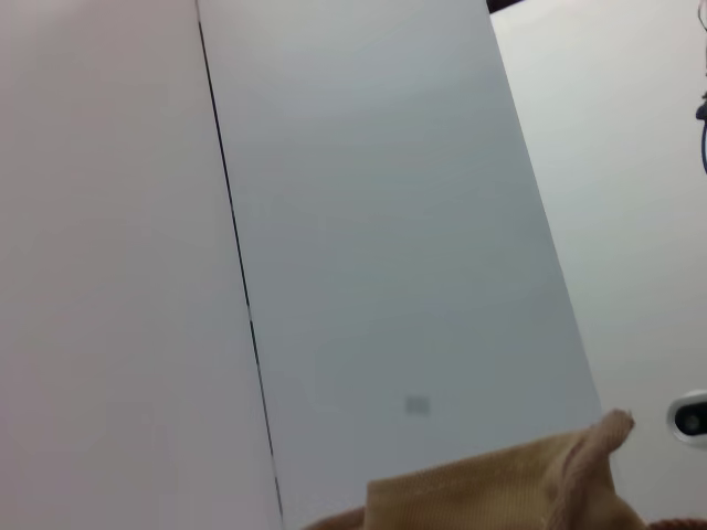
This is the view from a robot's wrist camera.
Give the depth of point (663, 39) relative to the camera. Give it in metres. roughly 1.897 m
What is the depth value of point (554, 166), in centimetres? roughly 196.7 cm
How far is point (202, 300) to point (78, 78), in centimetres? roughly 28.3 cm
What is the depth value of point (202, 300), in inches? roughly 32.3 in
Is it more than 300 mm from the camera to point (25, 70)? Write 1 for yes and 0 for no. 1
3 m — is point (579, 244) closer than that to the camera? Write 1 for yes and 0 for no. 1
